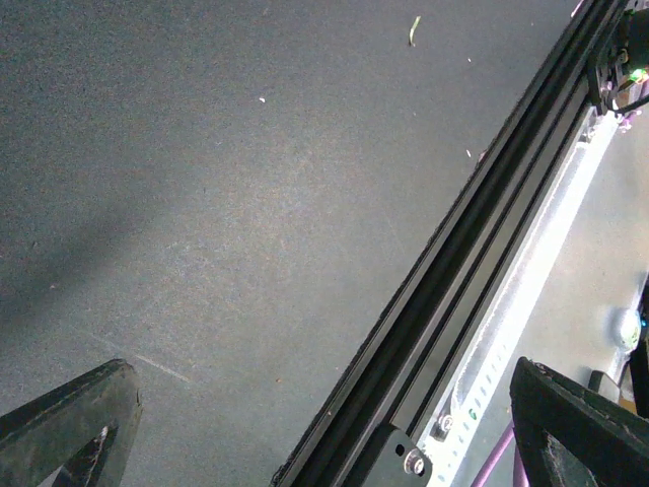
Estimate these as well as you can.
How far would I have to move to get from the surface at (229, 457) to the surface at (571, 208) in a straight line? (Unit: inches) Format: JSON
Answer: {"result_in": 15.9}
Roughly how far is the surface at (178, 21) from the surface at (78, 94) in the actual scene? (Unit: inches) Format: JSON
Answer: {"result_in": 1.8}
What is the Euclidean distance between the surface at (164, 27) and the surface at (99, 69)? (Unit: inches) Format: JSON
Answer: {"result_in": 1.1}
